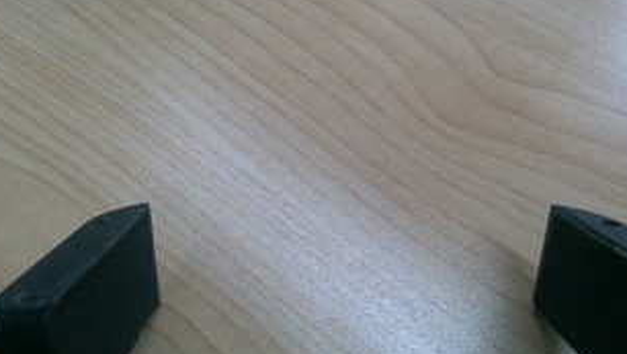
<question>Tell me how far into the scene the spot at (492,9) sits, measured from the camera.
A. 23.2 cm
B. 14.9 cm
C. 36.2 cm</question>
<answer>B</answer>
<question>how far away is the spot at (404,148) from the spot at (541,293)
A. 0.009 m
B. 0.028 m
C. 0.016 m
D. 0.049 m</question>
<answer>D</answer>
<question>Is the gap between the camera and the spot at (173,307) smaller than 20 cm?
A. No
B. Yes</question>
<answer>B</answer>
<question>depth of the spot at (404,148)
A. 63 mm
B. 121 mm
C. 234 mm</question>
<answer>B</answer>
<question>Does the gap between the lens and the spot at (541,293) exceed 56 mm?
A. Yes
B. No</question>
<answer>A</answer>
